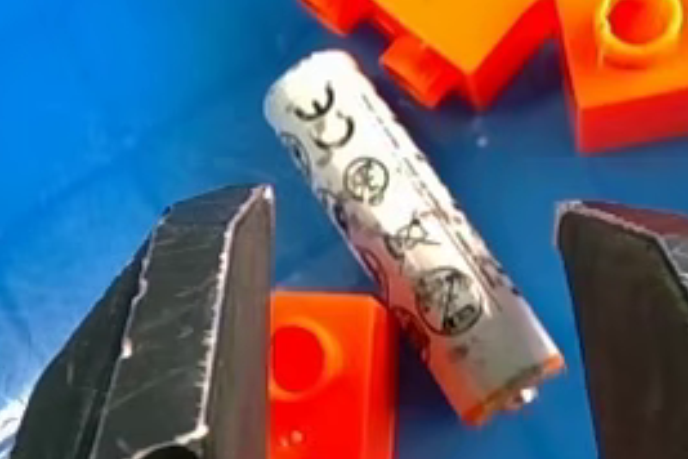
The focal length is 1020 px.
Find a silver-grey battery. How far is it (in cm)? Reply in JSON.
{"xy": [457, 308], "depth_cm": 11.8}
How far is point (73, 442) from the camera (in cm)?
6.6
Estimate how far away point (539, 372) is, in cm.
11.6
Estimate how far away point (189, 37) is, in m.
0.151
